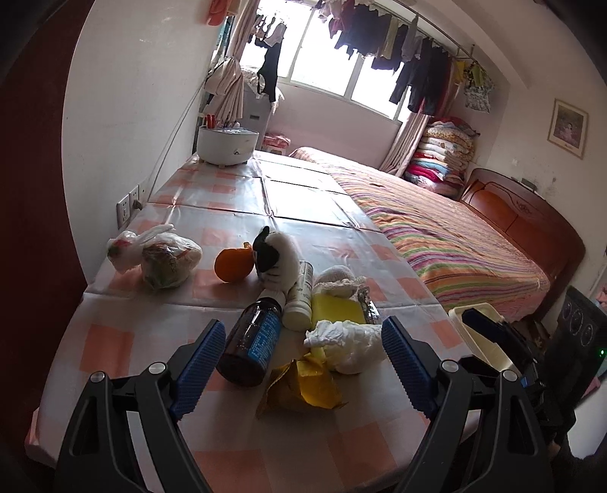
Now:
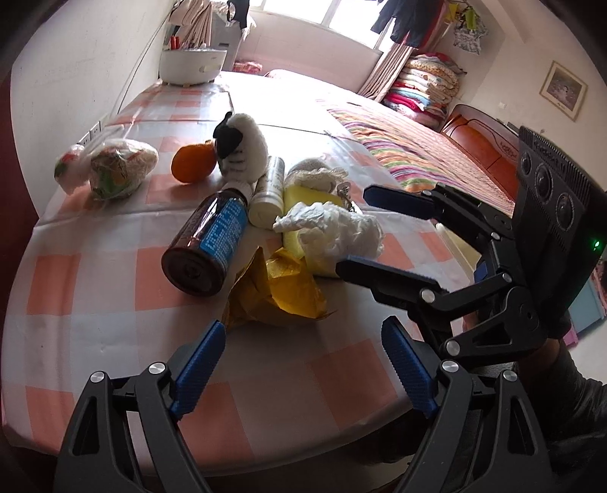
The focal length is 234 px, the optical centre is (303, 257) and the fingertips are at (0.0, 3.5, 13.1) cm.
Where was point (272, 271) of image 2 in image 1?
[301, 371]
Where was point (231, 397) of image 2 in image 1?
[262, 460]
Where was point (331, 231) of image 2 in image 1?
[348, 347]
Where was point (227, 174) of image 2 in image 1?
[264, 282]
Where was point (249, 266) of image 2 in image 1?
[285, 372]
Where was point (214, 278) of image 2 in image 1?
[256, 376]
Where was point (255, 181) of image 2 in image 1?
[287, 289]
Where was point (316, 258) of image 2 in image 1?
[335, 365]
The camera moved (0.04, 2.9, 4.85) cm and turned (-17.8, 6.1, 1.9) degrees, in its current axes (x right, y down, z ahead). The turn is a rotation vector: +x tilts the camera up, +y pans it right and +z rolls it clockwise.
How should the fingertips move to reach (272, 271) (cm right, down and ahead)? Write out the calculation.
Same point in image 1: (301, 371)
Lens distortion: too large to triangulate
Depth ≈ 14.5 cm
Right of the camera = (x - centre x) × depth / focal length = (272 - 303) × 14.5 / 234 = -1.9 cm
Down from the camera = (y - centre y) × depth / focal length = (271 - 257) × 14.5 / 234 = 0.9 cm
From the fingertips = (right, down, depth) - fingertips = (-1.9, 0.9, 14.5) - (0.0, 3.5, 13.1) = (-1.9, -2.6, 1.4) cm
If I closed now, would that point be between the fingertips? no
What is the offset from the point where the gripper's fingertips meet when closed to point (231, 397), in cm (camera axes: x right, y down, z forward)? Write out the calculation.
Same point in image 1: (262, 460)
Lens distortion: too large to triangulate
Depth ≈ 11.9 cm
Right of the camera ≈ -4.4 cm
Down from the camera ≈ 8.5 cm
From the fingertips = (right, down, depth) - fingertips = (-4.4, 8.5, 11.9) - (0.0, 3.5, 13.1) = (-4.4, 5.0, -1.2) cm
If I closed now, would that point be between the fingertips? no
